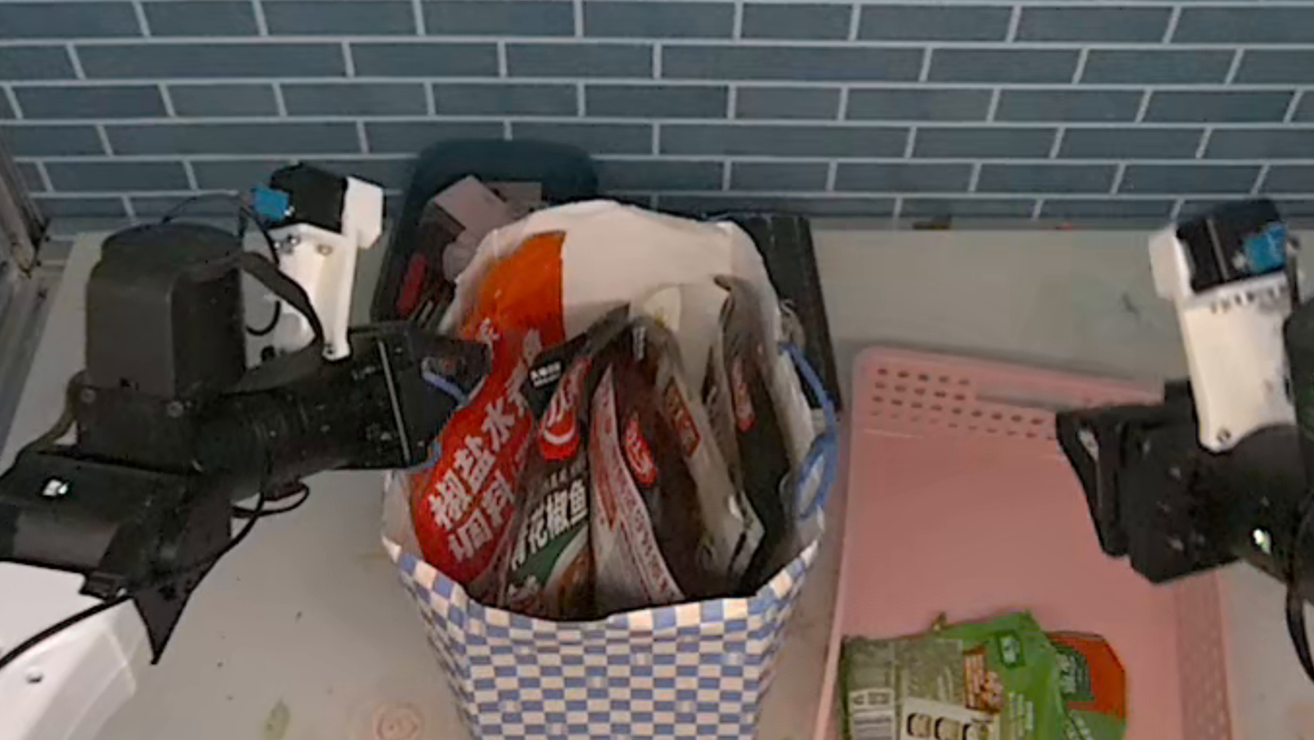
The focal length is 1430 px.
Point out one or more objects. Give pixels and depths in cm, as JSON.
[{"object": "dark red fish seasoning packet", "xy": [761, 426], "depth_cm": 79.8}, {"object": "green small sachet", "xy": [1014, 702], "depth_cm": 90.7}]
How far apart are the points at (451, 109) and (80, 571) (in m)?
0.731
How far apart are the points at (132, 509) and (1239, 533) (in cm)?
42.0
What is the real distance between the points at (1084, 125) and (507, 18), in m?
0.485
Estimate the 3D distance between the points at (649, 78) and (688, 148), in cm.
8.5
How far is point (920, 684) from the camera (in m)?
0.934
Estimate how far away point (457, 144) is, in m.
1.217
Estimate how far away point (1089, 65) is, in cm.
115.3
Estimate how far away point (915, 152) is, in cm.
122.4
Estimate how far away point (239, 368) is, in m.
0.609
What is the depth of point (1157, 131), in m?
1.206
